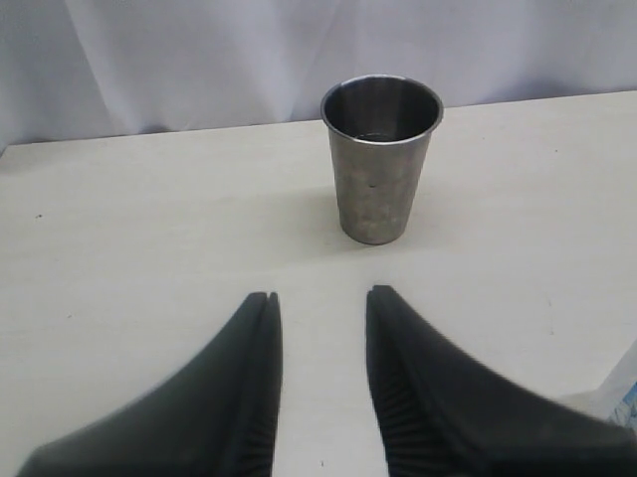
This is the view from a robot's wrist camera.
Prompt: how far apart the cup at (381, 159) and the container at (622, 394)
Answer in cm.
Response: 20.1

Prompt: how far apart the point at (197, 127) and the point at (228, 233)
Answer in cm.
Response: 18.6

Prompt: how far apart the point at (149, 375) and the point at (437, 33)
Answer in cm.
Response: 43.5

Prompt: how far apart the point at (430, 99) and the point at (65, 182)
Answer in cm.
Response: 38.6

